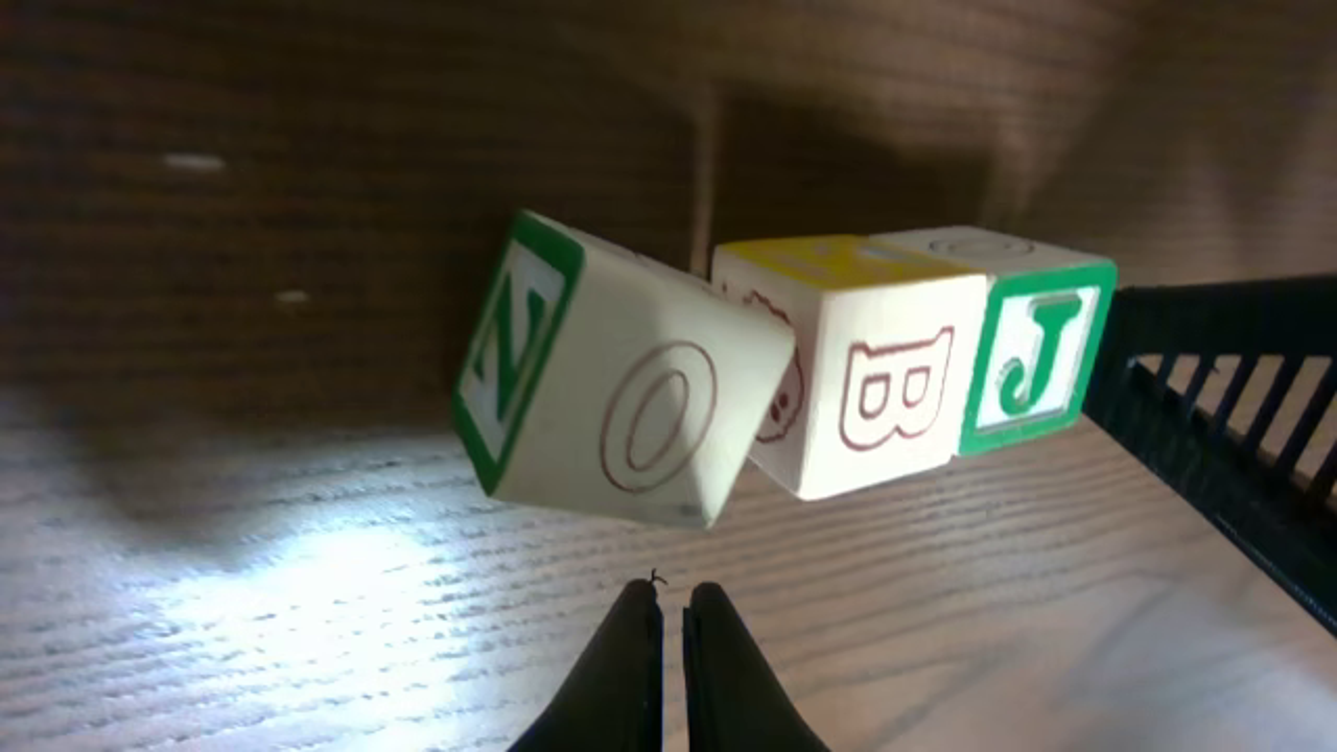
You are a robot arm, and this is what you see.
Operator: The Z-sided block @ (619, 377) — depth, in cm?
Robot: 7.4
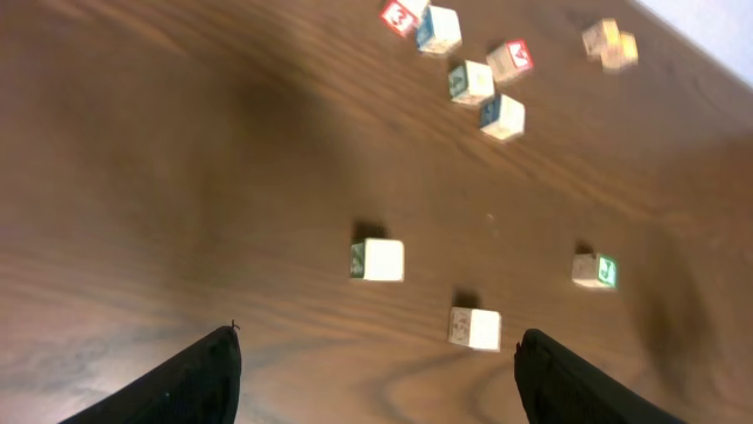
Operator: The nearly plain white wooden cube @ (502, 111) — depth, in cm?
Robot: 36.7
